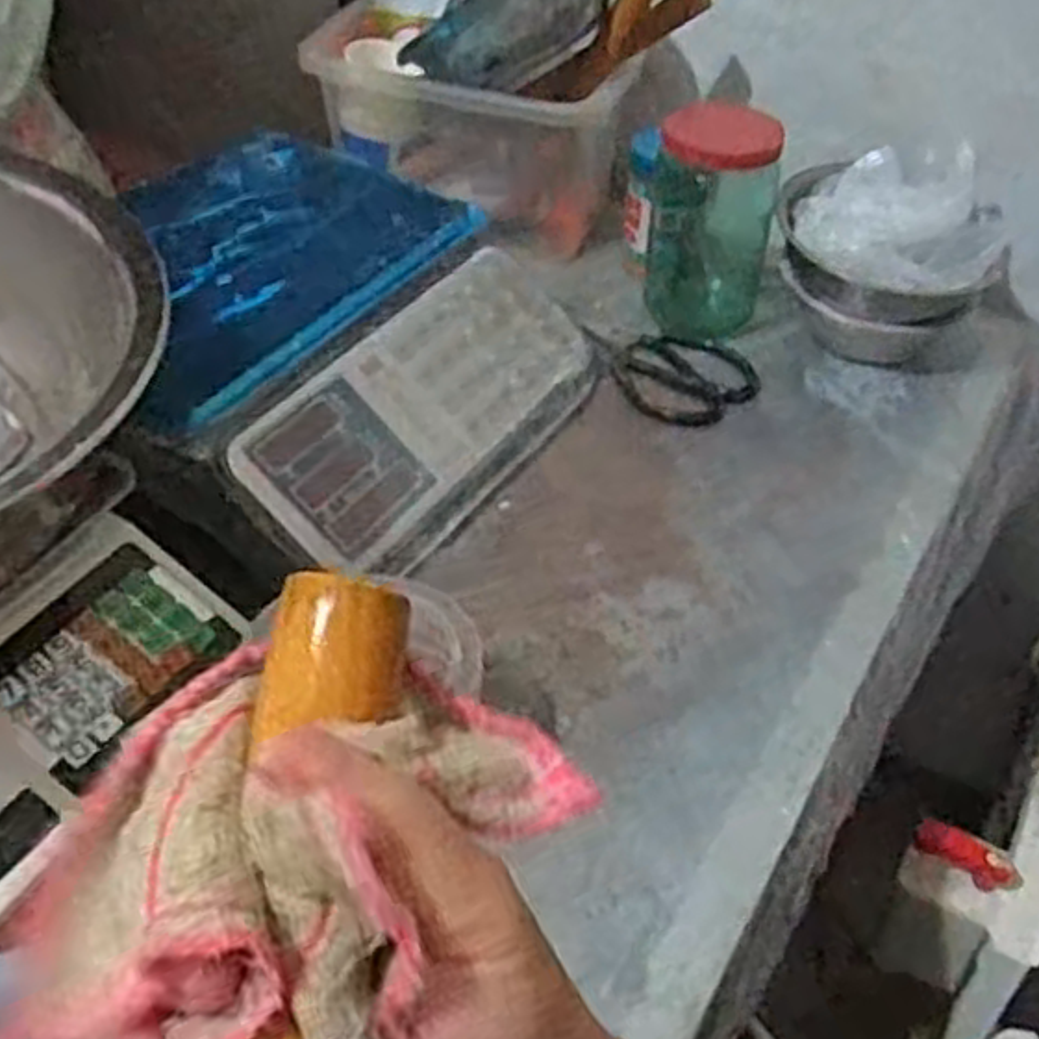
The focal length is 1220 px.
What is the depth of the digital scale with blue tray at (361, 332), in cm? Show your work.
Edges: (149, 385), (595, 385)
Actual span ≈ 31.7 cm
Span in pixels = 595 - 149 = 446 px
Depth = focal length · actual span / span in pixels = 1220 · 31.7 / 446 = 86.7 cm
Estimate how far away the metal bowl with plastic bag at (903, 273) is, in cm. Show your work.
Edges: (779, 252), (1011, 252)
Actual span ≈ 19.3 cm
Span in pixels = 1011 - 779 = 232 px
Depth = focal length · actual span / span in pixels = 1220 · 19.3 / 232 = 101.5 cm
